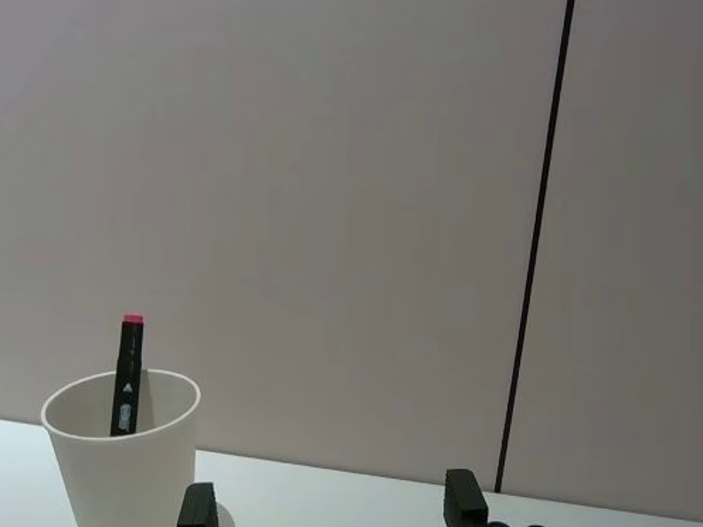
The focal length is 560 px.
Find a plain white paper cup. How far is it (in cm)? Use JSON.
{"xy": [126, 482], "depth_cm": 29.8}
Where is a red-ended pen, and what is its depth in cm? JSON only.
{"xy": [126, 390], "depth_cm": 34.8}
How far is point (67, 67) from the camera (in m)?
0.395
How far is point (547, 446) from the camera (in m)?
0.414
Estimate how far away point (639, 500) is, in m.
0.411
